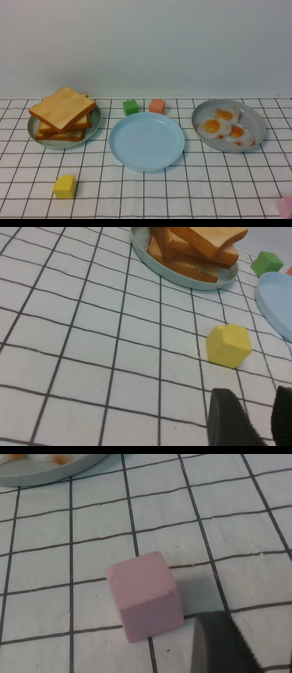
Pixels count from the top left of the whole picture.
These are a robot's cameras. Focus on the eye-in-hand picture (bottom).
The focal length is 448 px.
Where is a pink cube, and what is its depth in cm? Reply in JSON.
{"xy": [146, 596], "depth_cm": 24.4}
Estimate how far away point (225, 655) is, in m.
0.091
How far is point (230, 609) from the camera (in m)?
0.269
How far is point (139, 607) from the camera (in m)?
0.244
